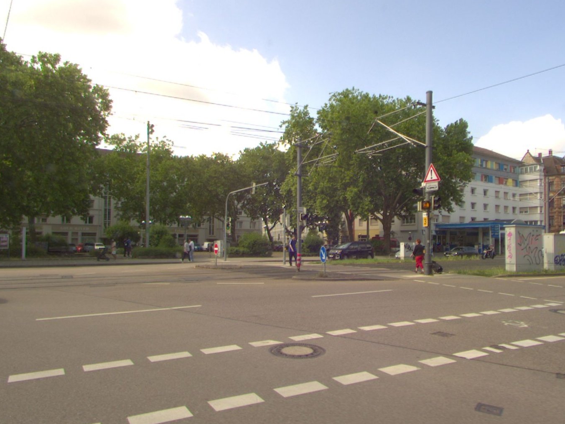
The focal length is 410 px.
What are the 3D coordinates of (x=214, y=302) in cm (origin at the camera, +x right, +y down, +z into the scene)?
(-158, 204, 962)

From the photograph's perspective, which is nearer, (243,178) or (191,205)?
(243,178)

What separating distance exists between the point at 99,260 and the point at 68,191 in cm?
998

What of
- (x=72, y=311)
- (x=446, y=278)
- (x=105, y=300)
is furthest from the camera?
(x=446, y=278)

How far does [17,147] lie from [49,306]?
2555 cm

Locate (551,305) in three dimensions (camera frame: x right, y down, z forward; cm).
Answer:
(687, 229, 1004)

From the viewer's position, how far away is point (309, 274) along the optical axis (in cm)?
1783

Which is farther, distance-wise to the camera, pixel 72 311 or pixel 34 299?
pixel 34 299

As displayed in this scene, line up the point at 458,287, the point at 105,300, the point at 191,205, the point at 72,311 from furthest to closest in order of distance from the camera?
the point at 191,205
the point at 458,287
the point at 105,300
the point at 72,311

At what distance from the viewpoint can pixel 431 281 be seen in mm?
14881

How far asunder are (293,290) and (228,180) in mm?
59171

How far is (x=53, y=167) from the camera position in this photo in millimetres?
31435

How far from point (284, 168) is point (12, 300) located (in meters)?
59.0

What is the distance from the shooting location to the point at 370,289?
12436 mm

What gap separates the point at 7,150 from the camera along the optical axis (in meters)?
35.3

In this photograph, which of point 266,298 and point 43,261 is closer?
point 266,298

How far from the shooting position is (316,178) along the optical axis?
52.4 meters

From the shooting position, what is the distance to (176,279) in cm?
1504

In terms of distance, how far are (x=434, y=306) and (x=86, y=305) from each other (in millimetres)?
7934

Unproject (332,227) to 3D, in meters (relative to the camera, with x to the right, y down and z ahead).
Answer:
(9.53, 2.83, 76.61)

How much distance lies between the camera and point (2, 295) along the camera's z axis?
10.6 m

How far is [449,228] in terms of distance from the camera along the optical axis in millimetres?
72352

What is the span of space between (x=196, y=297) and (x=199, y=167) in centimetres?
6263
